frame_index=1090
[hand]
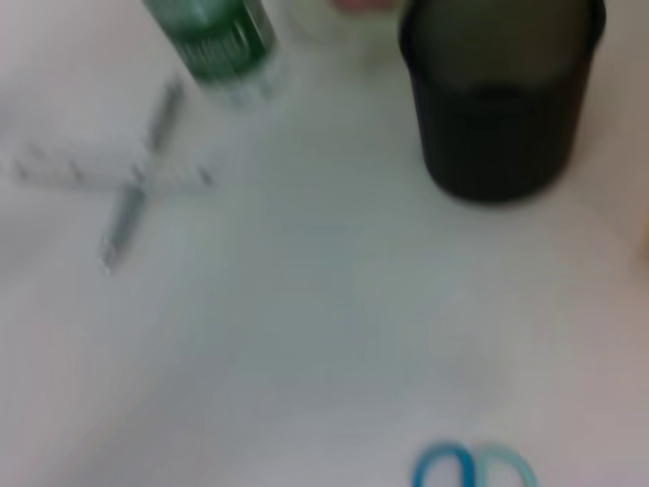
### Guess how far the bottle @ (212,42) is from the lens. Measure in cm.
34.4 centimetres

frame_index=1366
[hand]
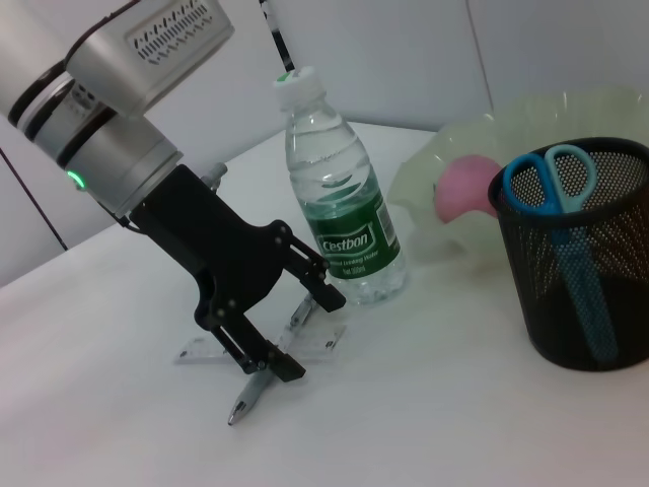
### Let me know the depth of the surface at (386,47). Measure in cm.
73.1 centimetres

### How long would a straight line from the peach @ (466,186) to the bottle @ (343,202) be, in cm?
10.5 centimetres

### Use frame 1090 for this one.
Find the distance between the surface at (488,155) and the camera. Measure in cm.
29.0 centimetres

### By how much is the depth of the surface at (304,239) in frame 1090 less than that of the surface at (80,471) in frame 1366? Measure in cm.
7.7 centimetres

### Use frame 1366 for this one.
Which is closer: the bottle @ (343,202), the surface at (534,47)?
the bottle @ (343,202)

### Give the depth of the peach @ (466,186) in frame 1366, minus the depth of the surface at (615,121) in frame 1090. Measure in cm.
13.4 centimetres

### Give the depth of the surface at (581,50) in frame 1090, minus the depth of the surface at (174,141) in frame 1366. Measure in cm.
-64.2 centimetres

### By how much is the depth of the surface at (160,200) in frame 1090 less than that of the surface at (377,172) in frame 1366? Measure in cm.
29.9 centimetres

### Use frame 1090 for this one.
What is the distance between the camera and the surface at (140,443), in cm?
31.5 centimetres

